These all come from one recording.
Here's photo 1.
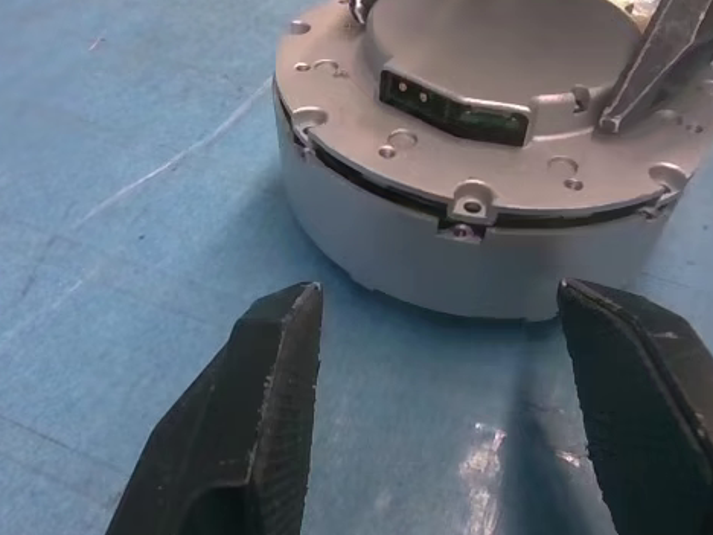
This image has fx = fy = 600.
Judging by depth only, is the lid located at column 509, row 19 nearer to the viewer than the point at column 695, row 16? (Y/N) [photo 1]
N
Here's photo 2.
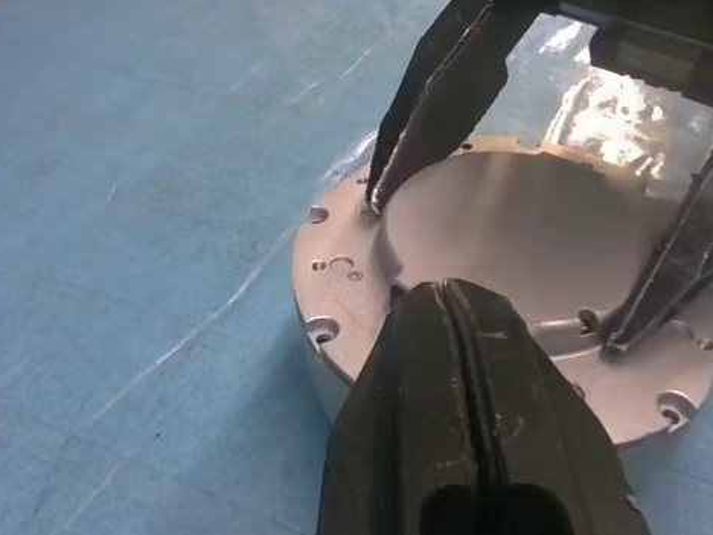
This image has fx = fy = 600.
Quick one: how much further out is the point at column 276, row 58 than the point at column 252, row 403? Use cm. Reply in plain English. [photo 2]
13.8 cm behind.
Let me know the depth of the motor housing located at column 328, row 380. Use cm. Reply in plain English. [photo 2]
It's roughly 11.8 cm from the lens.
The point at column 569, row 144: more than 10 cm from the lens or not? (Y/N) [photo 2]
Y
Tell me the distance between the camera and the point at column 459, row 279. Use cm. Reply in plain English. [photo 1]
Roughly 10.8 cm from the viewpoint.
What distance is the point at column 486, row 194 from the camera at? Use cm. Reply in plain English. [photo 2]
About 13.1 cm.
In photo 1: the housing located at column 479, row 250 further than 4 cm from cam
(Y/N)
Y
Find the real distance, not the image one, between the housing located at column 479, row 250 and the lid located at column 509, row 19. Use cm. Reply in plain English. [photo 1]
I get 4.9 cm.
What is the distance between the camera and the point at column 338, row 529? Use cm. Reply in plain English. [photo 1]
Roughly 9.7 cm.
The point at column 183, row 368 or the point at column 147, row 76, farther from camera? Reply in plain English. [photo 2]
The point at column 147, row 76 is further away.
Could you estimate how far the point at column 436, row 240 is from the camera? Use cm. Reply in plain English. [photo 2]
Close to 12.2 cm.
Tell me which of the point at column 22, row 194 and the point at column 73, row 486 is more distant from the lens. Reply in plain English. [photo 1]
My answer is the point at column 22, row 194.
